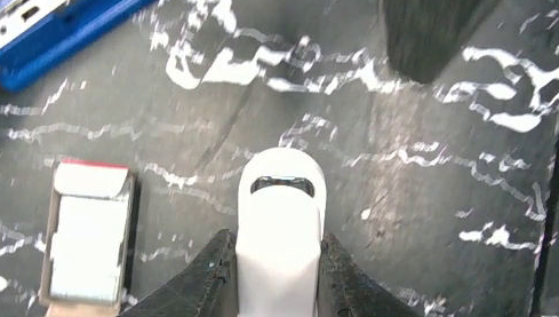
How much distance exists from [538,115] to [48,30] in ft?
0.849

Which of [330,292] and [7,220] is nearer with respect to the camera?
[330,292]

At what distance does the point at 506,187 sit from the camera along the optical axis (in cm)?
26.5

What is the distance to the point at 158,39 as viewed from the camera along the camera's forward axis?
0.268 metres

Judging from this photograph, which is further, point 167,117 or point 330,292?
point 167,117

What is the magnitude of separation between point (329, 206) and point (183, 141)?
85 millimetres

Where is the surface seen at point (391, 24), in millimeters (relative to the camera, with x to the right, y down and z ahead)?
(22, -26, 96)

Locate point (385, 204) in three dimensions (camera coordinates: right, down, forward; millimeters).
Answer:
(57, 25, 263)

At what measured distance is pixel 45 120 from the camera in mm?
264

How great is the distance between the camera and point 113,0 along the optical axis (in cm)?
25.9

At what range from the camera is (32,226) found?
0.852 ft

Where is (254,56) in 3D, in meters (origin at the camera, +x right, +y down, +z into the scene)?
(-0.013, -0.054, 0.268)

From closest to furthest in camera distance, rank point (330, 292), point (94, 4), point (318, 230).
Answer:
point (330, 292) → point (318, 230) → point (94, 4)

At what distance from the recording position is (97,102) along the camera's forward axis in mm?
265

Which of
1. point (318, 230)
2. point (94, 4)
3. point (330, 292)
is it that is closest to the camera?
point (330, 292)

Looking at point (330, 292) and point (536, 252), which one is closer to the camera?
point (330, 292)

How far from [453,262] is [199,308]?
0.209 meters

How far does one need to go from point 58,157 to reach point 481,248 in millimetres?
231

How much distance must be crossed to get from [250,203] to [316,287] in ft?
0.093

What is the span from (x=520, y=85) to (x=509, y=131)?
26mm

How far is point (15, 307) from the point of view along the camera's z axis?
0.841 feet

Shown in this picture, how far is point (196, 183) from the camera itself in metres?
0.263

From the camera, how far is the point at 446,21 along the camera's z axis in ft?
0.313
